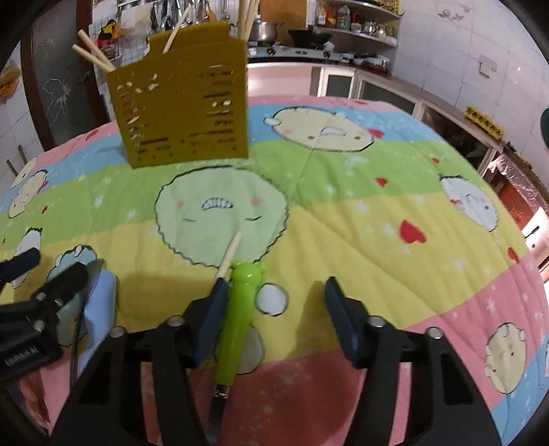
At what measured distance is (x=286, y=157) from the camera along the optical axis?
0.220 meters

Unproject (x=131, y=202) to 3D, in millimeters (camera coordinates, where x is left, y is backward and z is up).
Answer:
(141, -171, 23)

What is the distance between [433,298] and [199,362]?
155 mm

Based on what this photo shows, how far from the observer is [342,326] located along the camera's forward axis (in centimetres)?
8.3

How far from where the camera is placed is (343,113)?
30.9cm

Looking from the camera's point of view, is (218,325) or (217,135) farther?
(217,135)

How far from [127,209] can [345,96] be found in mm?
1590

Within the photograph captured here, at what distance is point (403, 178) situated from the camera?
198mm

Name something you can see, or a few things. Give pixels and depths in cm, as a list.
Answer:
- bright green utensil handle [237, 323]: 10.7 cm
- chopstick [230, 256]: 14.3 cm
- utensil holder [185, 113]: 17.9 cm
- tablecloth [360, 223]: 16.2 cm

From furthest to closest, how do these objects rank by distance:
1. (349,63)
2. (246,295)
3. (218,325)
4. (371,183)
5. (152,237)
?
(349,63) → (371,183) → (152,237) → (246,295) → (218,325)

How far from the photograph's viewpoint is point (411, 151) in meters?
0.242

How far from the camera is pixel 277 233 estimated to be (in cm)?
15.7

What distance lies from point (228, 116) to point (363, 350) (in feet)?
0.706

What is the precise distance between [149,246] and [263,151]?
0.156 meters

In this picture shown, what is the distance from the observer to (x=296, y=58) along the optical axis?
38.48 inches

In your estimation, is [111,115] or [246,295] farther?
[111,115]

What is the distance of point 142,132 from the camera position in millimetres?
184

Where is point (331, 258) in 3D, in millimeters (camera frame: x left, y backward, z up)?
(-40, -144, -23)
